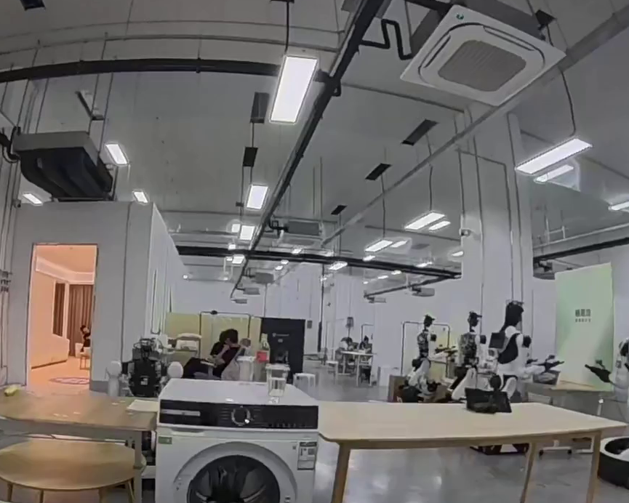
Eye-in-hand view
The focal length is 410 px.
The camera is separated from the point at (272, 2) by four hundred seventy-nine centimetres.
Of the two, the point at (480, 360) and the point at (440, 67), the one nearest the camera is the point at (440, 67).
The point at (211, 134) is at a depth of eight hundred fifteen centimetres.
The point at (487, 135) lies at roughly seven hundred six centimetres from the camera.
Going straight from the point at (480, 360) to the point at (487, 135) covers four hundred seven centimetres.
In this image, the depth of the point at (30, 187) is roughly five hundred eighty-one centimetres.
